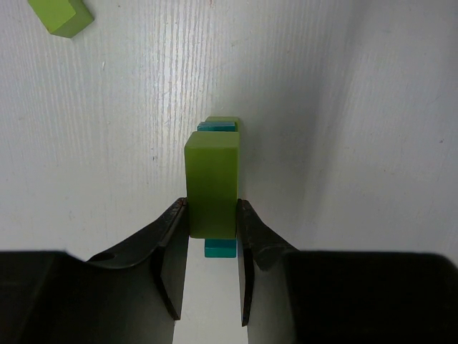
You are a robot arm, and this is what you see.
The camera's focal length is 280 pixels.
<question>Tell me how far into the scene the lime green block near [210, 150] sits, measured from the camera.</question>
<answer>12.5 cm.</answer>
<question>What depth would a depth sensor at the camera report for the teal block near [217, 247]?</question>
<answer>21.3 cm.</answer>
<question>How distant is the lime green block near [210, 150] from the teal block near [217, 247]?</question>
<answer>11.0 cm.</answer>
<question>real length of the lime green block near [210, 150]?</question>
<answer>5.4 cm.</answer>
